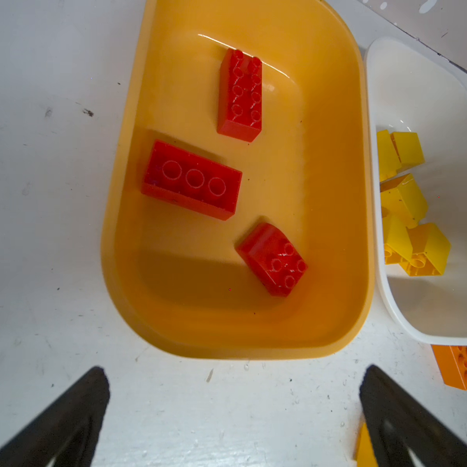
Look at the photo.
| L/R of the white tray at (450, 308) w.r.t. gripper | Right. |
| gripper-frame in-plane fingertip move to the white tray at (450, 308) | Right by 21.5 cm; down by 9.5 cm. |
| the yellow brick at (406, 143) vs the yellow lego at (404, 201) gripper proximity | The yellow lego. |
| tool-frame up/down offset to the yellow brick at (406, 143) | Up by 4.0 cm. |
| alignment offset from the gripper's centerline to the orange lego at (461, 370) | Right by 22.6 cm; down by 14.6 cm. |
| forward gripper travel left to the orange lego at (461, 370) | 10.9 cm. |
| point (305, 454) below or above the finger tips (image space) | Below. |
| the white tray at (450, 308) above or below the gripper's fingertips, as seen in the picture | Above. |
